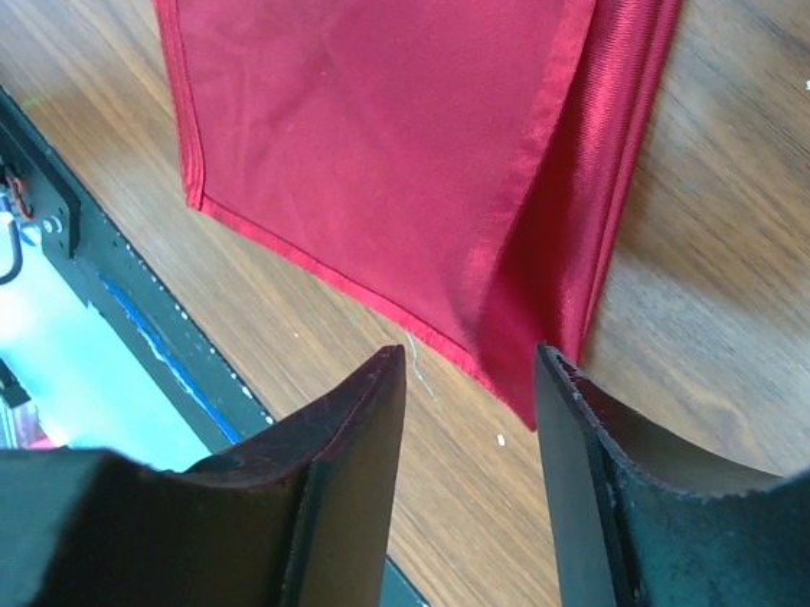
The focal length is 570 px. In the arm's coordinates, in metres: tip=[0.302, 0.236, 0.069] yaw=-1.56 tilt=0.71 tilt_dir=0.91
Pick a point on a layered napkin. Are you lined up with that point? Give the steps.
Layered napkin: pixel (359, 94)
Going straight down, the gripper lands at: (562, 279)
Gap right in the image ≈ -0.088 m
Gap up in the image ≈ 0.053 m
Image right, in the arm's axes = (cos(yaw), sin(yaw)) = (cos(-1.56), sin(-1.56)) = (0.011, -1.000)
Image up, in the arm's axes = (-sin(yaw), cos(yaw)) = (1.000, 0.011)
Move = gap right × image right + gap up × image up = -0.088 × (0.011, -1.000) + 0.053 × (1.000, 0.011) = (0.052, 0.089) m
Target = tip + move = (0.302, 0.236) + (0.052, 0.089) = (0.354, 0.325) m
Length of the move = √(0.052² + 0.089²) = 0.103 m
Lined up (within 0.02 m)? 0.103 ≥ 0.02, so no
